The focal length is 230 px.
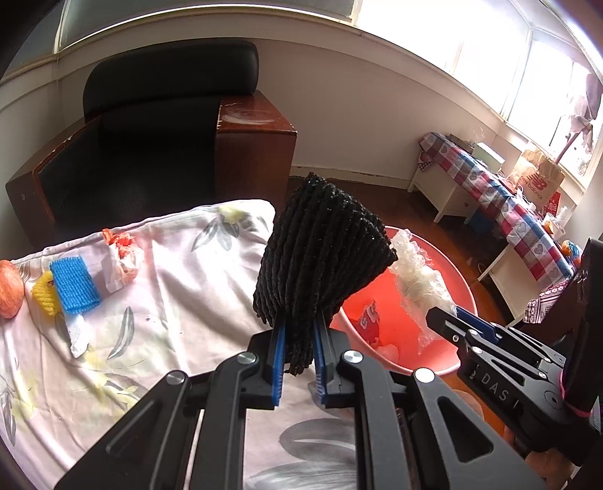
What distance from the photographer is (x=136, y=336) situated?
0.616 feet

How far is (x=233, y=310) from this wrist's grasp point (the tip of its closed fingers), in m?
0.12

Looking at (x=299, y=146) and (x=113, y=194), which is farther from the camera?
(x=299, y=146)

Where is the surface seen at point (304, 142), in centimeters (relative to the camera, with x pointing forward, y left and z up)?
(123.2, -2.7, 65.7)

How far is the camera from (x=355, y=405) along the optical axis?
6.2 centimetres

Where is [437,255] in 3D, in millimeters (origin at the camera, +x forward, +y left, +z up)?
(313, -212, 1)

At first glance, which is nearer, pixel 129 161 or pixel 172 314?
pixel 172 314

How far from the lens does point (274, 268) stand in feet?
0.36

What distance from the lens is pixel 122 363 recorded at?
164mm

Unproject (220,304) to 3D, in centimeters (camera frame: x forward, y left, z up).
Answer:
(22.7, 8.2, -5.0)

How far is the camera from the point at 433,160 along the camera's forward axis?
4.282 ft

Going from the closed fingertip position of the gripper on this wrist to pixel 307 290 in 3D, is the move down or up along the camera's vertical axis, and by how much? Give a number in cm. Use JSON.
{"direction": "up", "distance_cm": 1.9}

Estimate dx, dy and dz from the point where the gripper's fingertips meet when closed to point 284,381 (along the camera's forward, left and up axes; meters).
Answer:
(0.063, 0.014, -0.082)

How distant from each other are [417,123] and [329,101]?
0.64 metres

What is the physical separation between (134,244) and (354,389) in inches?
10.79

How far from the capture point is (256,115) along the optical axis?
0.52 meters

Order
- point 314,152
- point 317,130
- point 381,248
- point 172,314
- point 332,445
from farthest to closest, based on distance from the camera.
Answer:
point 314,152
point 317,130
point 172,314
point 332,445
point 381,248

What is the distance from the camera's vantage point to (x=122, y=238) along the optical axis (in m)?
0.21

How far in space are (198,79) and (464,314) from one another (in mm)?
1039

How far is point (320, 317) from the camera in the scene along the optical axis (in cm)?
10.4

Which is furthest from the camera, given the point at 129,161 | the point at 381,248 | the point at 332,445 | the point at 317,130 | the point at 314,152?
the point at 314,152

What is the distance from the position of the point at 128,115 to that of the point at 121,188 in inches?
15.47

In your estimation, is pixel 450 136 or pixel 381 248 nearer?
pixel 381 248

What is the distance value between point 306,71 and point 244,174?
850 millimetres

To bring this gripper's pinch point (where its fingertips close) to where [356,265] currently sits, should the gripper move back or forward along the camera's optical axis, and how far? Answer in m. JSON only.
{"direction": "back", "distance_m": 0.029}

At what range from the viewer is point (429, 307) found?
0.17 meters

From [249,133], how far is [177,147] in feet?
1.57
